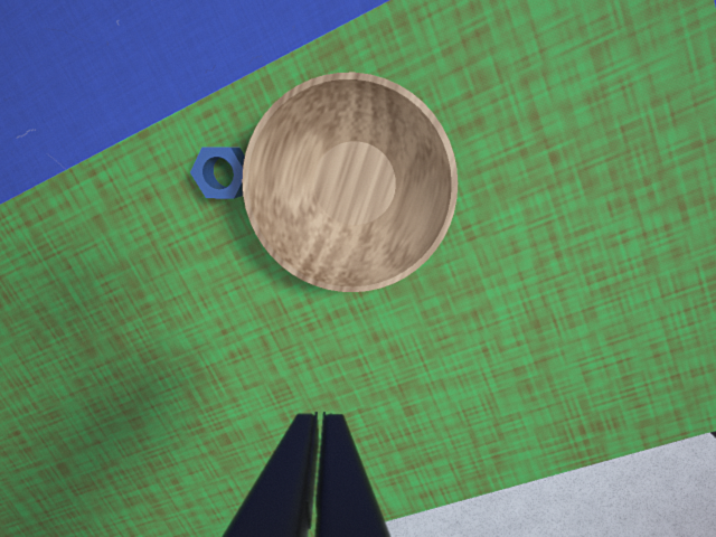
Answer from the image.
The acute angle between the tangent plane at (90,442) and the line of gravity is 90°.
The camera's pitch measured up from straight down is 17°.
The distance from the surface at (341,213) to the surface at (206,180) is 90 mm.
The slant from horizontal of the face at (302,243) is 49°.
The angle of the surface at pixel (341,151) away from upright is 90°.
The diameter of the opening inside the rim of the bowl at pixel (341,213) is 117 mm.
